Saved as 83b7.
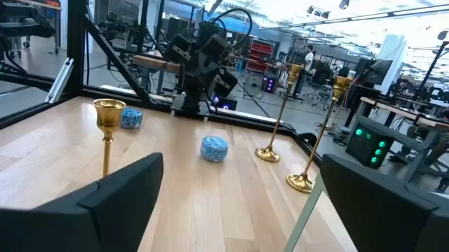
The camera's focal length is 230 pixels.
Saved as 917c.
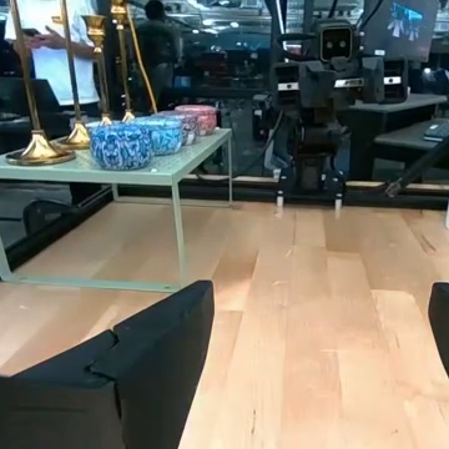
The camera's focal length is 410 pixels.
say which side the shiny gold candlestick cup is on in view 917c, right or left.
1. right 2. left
2
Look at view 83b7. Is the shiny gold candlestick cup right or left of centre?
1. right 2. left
2
